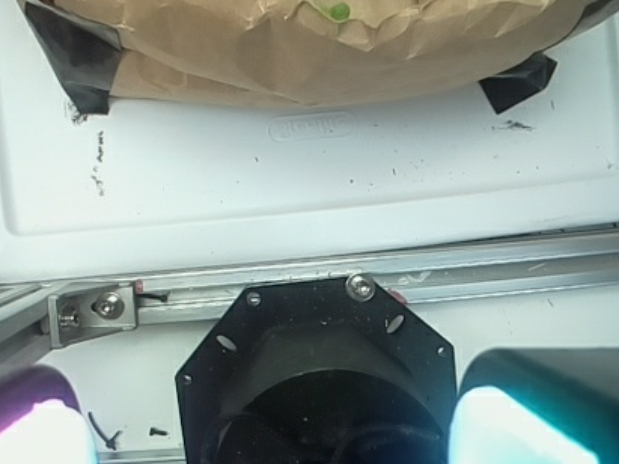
Estimate how far from the lens the metal rail located at <521, 268> is.
1: 20.8 inches
2: 36.2 inches
3: 12.0 inches
3
Is it the case that the white tray located at <297, 177> is closer to the camera than the spot at <297, 89>?
1: No
2: Yes
1
What's the straight distance from the metal rail located at <521, 268> over to the spot at <12, 83>?
1: 12.7 inches
2: 4.4 inches
3: 7.5 inches
4: 2.6 inches
1
Relative to the camera, is the spot at <439, 258> nearer than the spot at <208, 0>?
1: No
2: Yes
1
